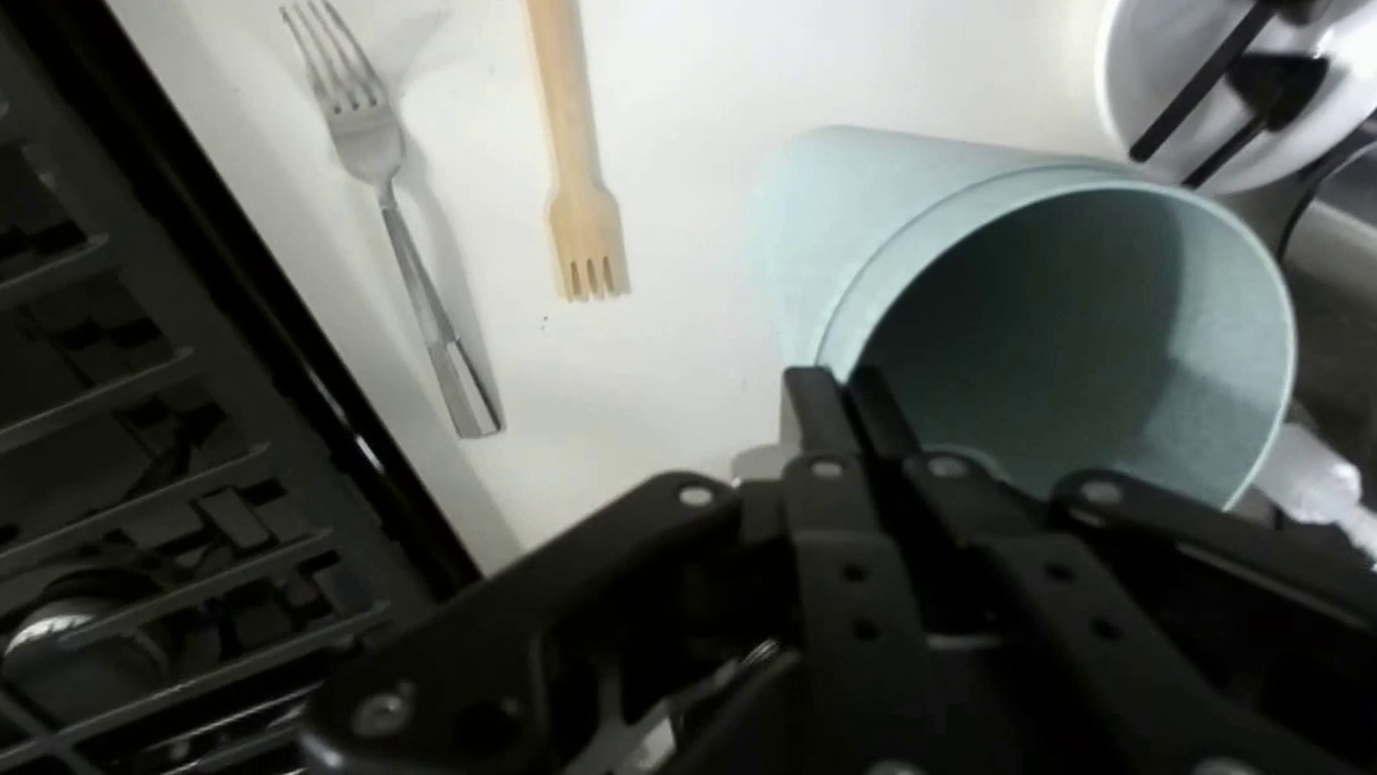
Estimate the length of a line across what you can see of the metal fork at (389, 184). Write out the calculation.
Actual size ≈ 20.0 cm
Edges: (312, 0), (493, 433)
Size in pixels = √((493 − 312)² + (433 − 0)²) = 469 px
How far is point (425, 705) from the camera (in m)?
0.085
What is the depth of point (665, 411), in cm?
44.9
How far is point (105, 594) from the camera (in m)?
0.449
